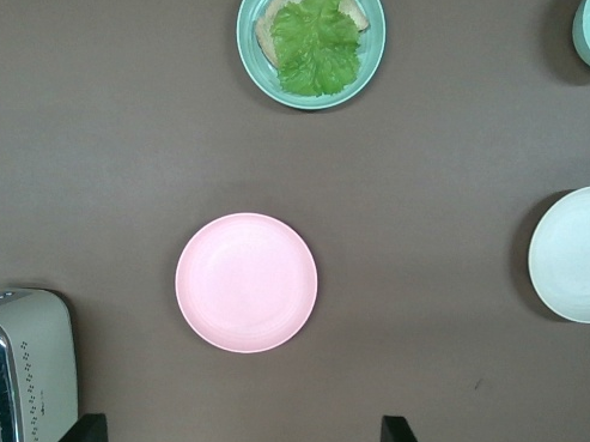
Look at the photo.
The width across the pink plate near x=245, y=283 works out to 198mm.
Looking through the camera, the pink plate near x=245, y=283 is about 672mm away.
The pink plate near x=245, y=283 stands 18mm high.
